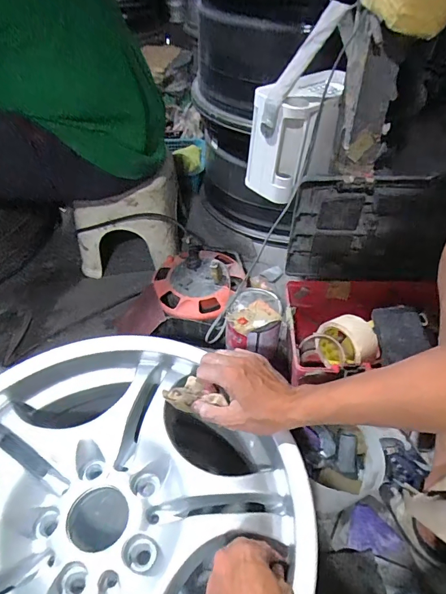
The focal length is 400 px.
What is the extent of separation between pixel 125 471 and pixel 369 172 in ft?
1.792

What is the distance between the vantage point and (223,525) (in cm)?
41.2

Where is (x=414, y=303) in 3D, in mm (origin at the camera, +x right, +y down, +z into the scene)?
(358, 12, 740)

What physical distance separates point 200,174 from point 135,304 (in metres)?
0.460

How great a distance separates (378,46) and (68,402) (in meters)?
0.619

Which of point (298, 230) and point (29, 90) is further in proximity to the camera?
point (298, 230)

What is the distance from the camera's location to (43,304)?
878 mm

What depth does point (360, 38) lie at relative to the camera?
501 millimetres

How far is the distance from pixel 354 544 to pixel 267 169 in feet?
1.900

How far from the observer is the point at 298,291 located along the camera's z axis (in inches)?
28.98

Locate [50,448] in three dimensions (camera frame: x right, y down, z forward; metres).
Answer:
(-0.211, 0.184, 0.483)

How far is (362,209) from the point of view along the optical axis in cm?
63.6

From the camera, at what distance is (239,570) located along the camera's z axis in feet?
1.086

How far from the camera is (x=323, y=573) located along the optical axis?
1.762 feet

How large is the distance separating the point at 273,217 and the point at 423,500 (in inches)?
26.87

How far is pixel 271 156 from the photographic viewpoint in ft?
1.992

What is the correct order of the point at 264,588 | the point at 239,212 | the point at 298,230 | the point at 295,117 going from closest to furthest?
1. the point at 264,588
2. the point at 295,117
3. the point at 298,230
4. the point at 239,212

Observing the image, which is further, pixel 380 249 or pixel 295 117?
pixel 380 249

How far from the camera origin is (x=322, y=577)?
53.2cm

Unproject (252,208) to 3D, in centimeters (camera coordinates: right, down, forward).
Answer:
(7.5, -22.3, 98.9)

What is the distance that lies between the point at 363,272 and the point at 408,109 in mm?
484

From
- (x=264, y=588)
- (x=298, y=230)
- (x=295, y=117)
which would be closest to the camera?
(x=264, y=588)
